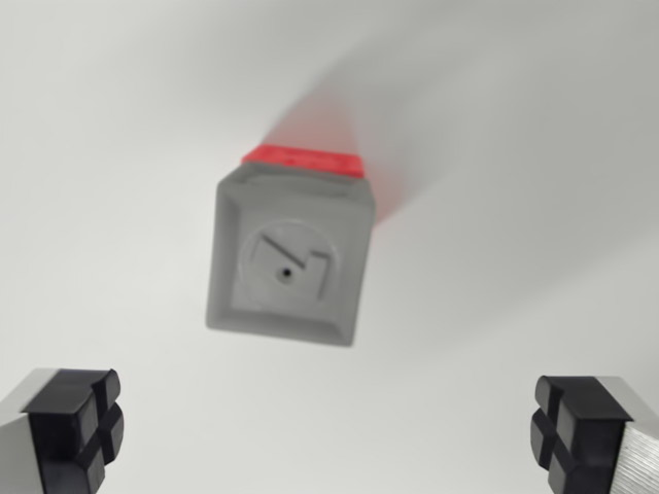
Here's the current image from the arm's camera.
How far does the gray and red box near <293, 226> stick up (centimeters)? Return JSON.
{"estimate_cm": 10.6}
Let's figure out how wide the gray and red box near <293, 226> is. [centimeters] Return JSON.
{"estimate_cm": 5.3}
